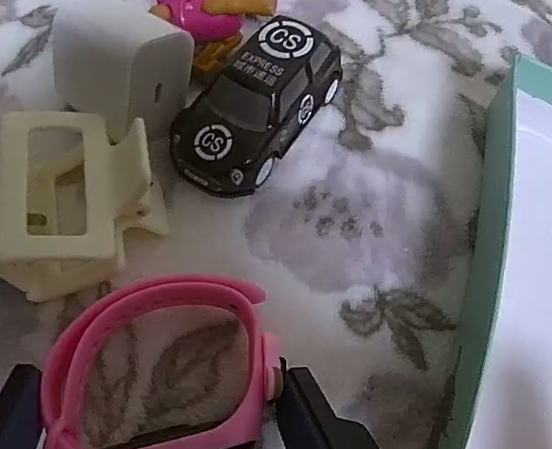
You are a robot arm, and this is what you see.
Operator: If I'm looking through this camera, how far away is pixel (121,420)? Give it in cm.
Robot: 11.9
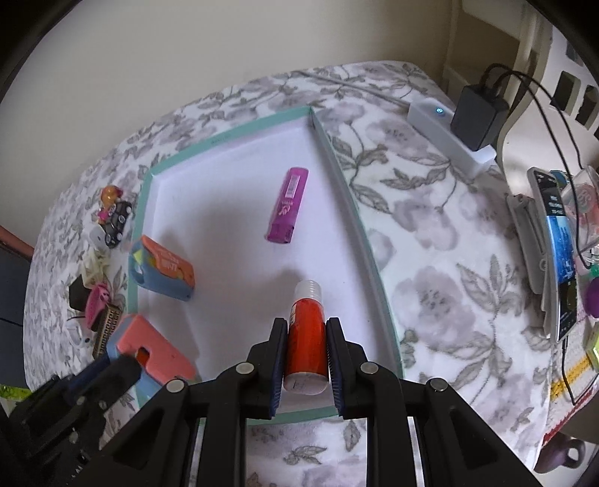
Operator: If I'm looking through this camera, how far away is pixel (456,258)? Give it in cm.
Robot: 17.1
